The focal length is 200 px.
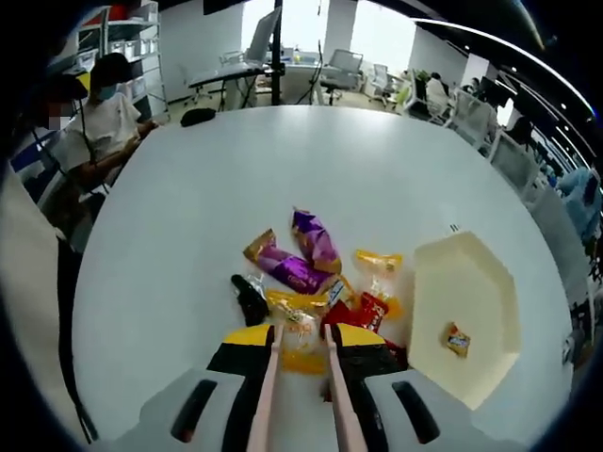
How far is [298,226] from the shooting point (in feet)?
0.664

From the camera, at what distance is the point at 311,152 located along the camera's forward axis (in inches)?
12.88

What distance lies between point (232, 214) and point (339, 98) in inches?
151.03

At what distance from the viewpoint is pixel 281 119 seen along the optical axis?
41.6 centimetres

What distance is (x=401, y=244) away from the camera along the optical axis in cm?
22.3

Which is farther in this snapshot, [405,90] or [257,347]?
[405,90]

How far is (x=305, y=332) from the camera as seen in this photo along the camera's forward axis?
0.147m

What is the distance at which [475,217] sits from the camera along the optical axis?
0.904ft

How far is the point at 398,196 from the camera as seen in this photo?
0.277 metres

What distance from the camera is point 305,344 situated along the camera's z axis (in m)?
0.143

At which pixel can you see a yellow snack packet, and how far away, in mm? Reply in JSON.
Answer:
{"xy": [300, 331], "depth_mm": 147}

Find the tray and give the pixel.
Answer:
(468, 315)

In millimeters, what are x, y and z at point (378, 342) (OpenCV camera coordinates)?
(34, 51, 79)

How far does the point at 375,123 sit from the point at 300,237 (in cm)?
44.4

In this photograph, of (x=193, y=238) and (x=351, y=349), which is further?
(x=193, y=238)

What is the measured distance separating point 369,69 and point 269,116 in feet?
14.396

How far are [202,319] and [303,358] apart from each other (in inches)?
3.82

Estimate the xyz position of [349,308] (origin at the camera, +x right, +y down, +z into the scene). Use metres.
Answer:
(0.038, 0.066, 0.163)

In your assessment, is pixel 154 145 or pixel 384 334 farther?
pixel 154 145
